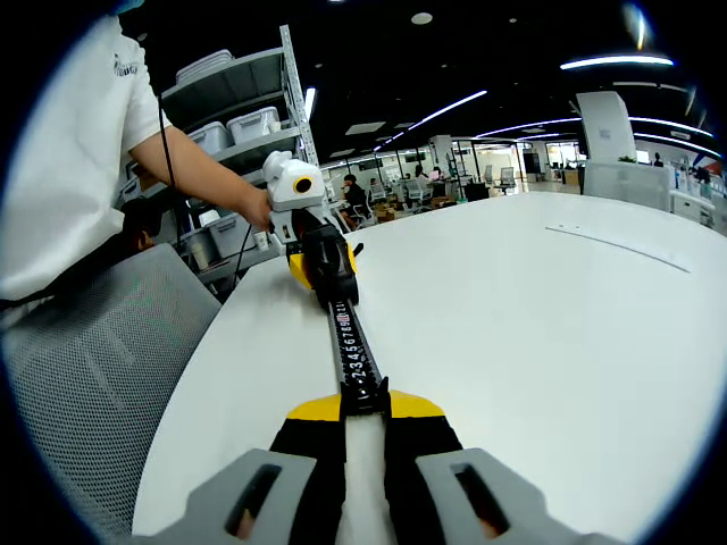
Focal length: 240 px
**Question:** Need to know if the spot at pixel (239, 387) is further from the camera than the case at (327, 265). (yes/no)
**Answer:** No.

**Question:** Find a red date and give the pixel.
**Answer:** I can't answer that: there isn't a red date in the photo.

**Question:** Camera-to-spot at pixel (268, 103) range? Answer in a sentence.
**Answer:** It's about 132.0 cm away.

